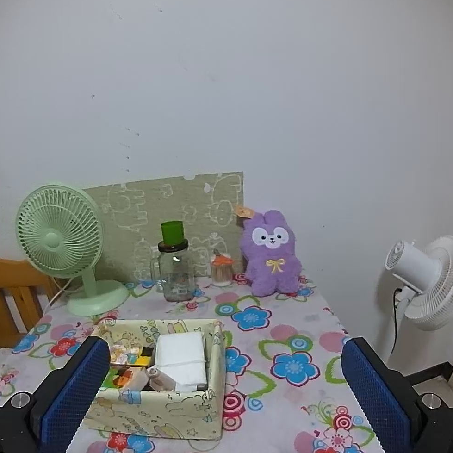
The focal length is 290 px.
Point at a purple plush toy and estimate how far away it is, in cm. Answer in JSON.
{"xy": [267, 243], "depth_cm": 67.8}
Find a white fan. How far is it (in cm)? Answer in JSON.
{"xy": [439, 274], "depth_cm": 62.3}
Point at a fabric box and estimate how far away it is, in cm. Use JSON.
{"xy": [166, 414], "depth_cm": 28.9}
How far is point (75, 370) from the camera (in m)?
0.08
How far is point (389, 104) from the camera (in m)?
0.66
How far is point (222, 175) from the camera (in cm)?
72.0
